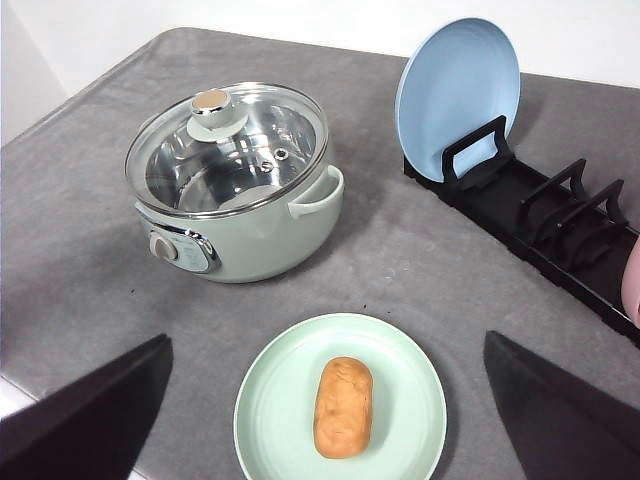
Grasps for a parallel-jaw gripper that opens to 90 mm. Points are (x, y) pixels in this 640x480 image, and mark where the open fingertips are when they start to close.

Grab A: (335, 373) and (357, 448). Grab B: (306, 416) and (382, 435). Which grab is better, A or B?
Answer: B

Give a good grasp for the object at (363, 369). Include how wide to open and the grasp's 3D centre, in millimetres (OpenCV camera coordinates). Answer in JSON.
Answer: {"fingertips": [[308, 405], [385, 412]], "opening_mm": 73, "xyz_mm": [16, 160, 426]}

